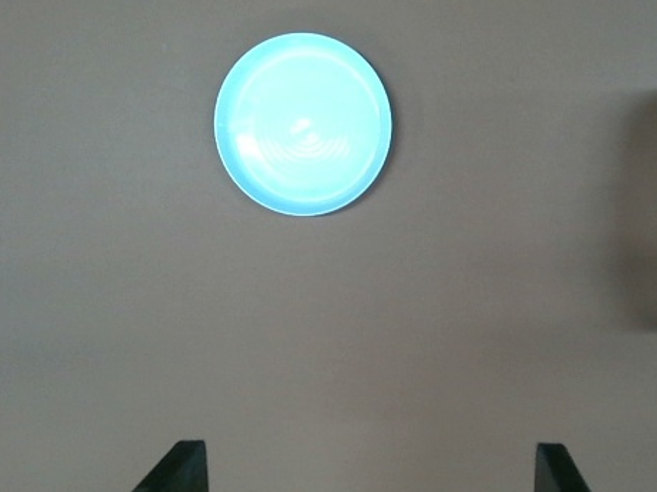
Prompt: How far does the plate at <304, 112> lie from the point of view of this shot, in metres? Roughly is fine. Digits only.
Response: 0.59

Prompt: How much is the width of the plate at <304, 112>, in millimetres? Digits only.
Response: 184

